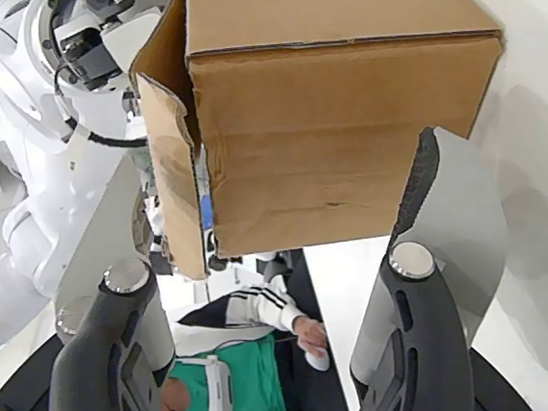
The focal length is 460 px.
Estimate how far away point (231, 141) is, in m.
0.127
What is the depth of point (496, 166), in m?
0.126
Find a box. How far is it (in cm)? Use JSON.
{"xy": [305, 64], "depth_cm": 11.2}
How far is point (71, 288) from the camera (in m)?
0.089
